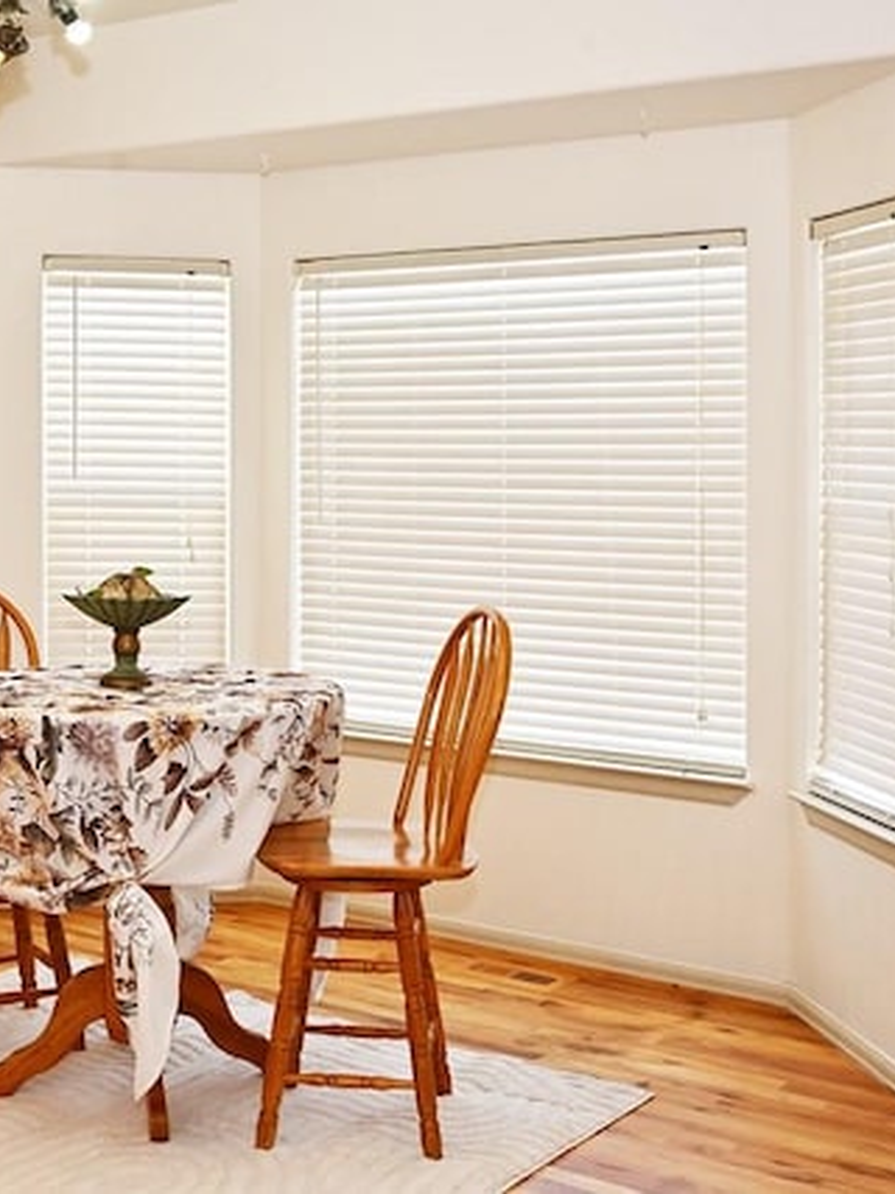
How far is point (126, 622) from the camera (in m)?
3.57
